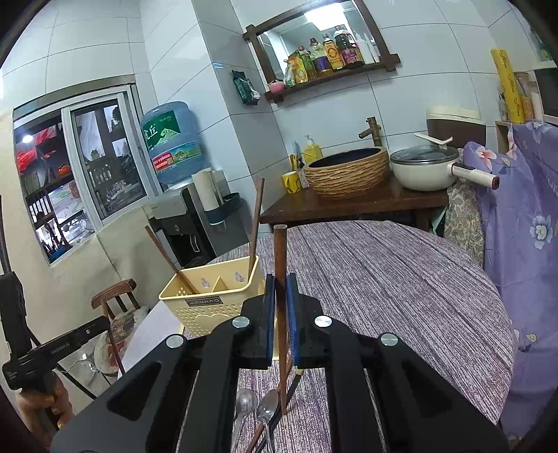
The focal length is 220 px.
[request] Relative to the spot at pixel (329, 121), how far back does the spot at pixel (287, 158) sit? Give it in centimetres.
[reply] 20.2cm
[request] distance from the spot at pixel (427, 222) to the spot at pixel (287, 158)? Give it in centimetres.
[reply] 86.5cm
[request] Compare the spot at pixel (181, 192) with the spot at pixel (427, 222): which one is closer to the camera?
[reply] the spot at pixel (427, 222)
[request] Could you check if the spot at pixel (163, 209) is closer to the camera than 200cm? Answer yes or no.
[reply] yes
[request] How far does the camera sit from the spot at pixel (298, 398)? Give it in centimetres.
[reply] 21.0cm
[request] How far does the camera sit from the spot at pixel (364, 196)? Give it in centimetres.
[reply] 76.0cm
